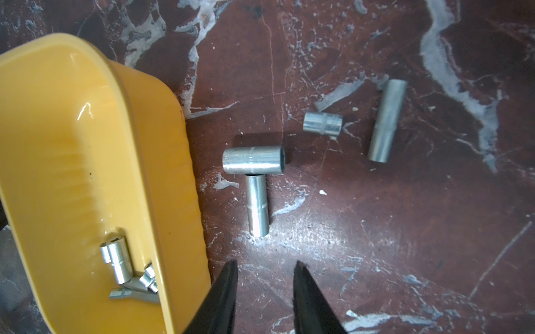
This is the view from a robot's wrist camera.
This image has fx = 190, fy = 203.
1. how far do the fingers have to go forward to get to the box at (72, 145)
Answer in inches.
5.1 in.
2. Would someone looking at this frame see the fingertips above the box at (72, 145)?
No.
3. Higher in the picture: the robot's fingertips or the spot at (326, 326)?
The robot's fingertips.
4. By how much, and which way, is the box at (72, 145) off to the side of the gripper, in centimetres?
Left by 21.3 cm.
